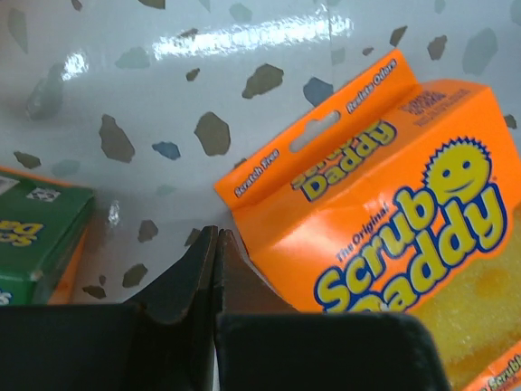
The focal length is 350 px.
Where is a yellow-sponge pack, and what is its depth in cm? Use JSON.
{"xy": [385, 212], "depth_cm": 12.6}
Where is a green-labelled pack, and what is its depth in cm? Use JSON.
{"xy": [15, 225], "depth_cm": 10.4}
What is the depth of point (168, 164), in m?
0.151
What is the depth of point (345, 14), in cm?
14.7
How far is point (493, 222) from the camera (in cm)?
13.3
